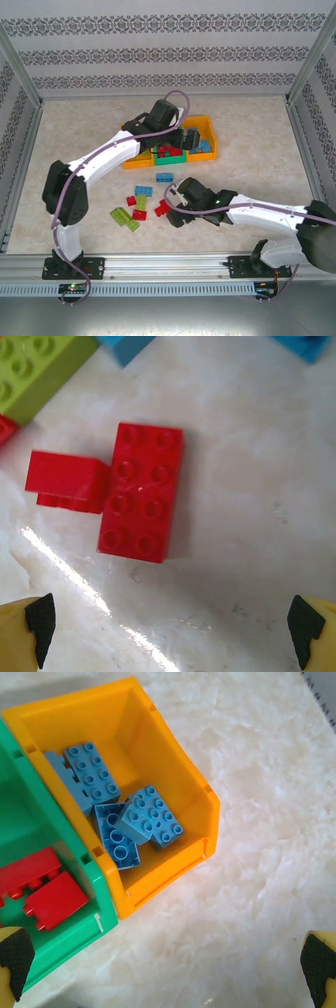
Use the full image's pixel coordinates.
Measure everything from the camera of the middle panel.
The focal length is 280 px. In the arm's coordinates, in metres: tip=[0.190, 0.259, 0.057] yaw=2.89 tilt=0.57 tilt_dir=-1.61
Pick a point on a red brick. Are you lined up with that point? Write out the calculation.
Red brick: pixel (141, 493)
Going straight down, the gripper lands at: (182, 585)
Offset right in the image: about -0.018 m
Offset up in the image: about 0.045 m
Image right, in the arm's axes = (cos(yaw), sin(yaw)) = (cos(2.89), sin(2.89)) = (-0.969, 0.249)
Image up, in the arm's axes = (-sin(yaw), cos(yaw)) = (-0.249, -0.969)
Move = offset right * image right + offset up * image up = -0.018 * (-0.969, 0.249) + 0.045 * (-0.249, -0.969) = (0.006, -0.048) m
Target = tip + move = (0.190, 0.259) + (0.006, -0.048) = (0.196, 0.211) m
Length of the move = sqrt(0.006^2 + (-0.048)^2) = 0.048 m
Lined up (within 0.02 m)? 0.048 >= 0.02, so no
